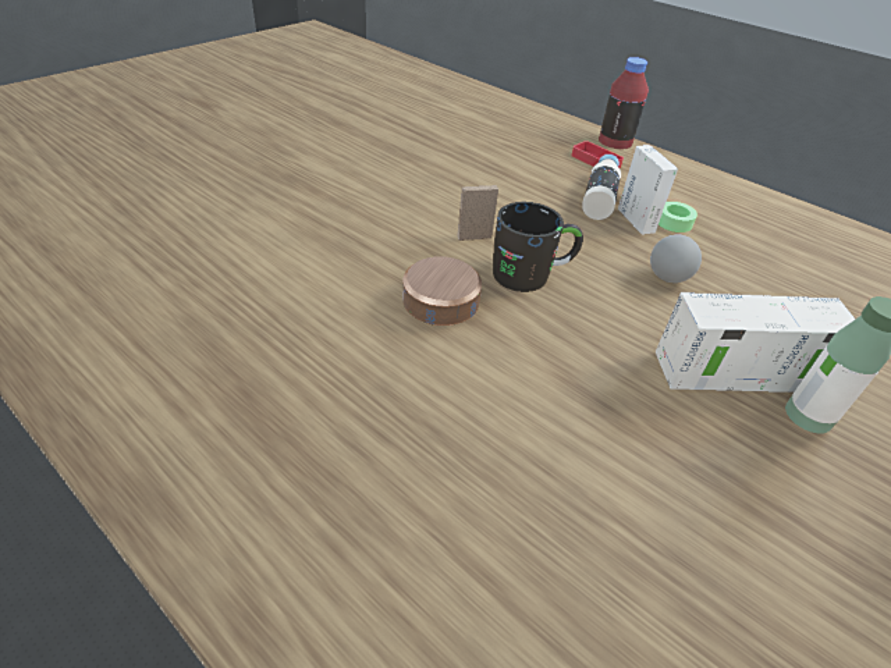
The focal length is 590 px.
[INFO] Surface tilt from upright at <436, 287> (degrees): 90°
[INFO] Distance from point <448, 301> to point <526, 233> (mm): 159 millimeters
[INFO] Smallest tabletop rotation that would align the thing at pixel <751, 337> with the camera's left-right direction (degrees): 1°
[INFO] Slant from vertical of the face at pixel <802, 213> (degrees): 90°
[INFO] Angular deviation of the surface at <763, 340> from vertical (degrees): 0°
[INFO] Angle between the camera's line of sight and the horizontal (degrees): 43°
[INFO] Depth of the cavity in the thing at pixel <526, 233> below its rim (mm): 72 millimeters
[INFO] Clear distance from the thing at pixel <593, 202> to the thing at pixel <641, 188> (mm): 6 millimeters
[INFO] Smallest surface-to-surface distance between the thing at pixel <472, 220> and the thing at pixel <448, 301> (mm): 83 millimeters
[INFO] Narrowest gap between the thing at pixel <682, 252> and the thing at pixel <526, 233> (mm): 88 millimeters
